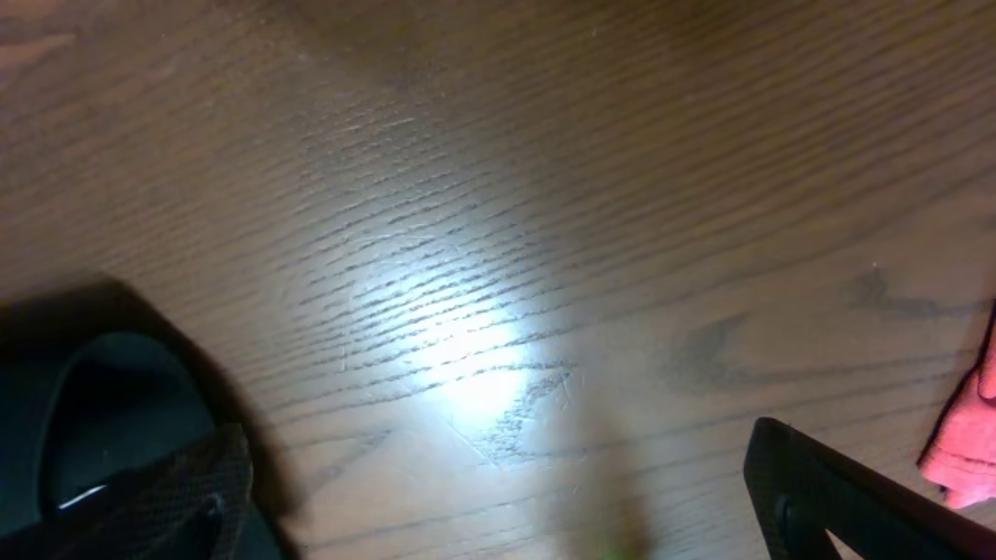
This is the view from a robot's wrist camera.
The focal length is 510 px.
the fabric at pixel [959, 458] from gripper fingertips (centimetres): 27.2
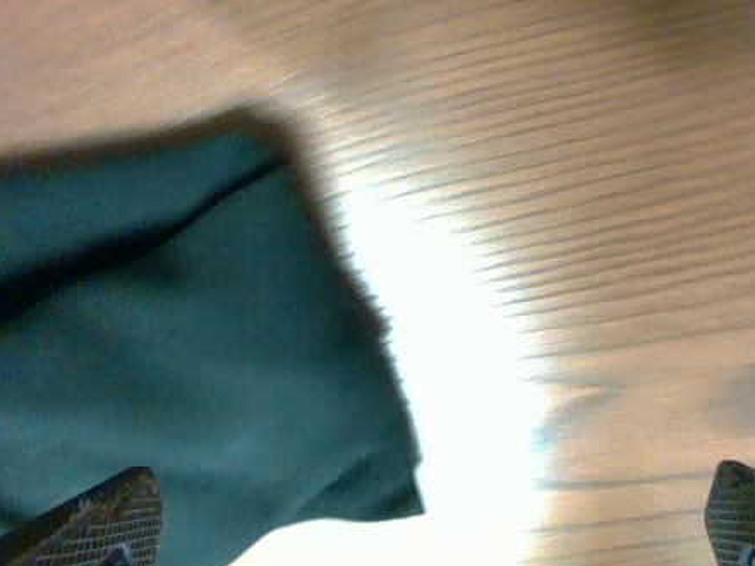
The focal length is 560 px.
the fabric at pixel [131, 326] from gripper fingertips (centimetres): 14.6
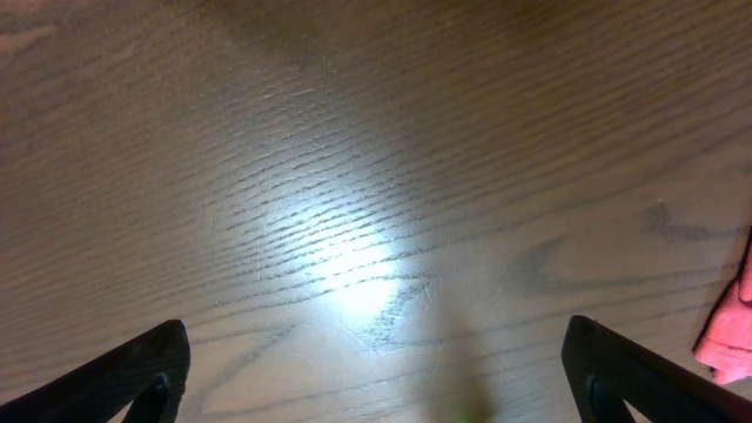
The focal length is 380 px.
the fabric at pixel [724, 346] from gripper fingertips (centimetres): 27.1
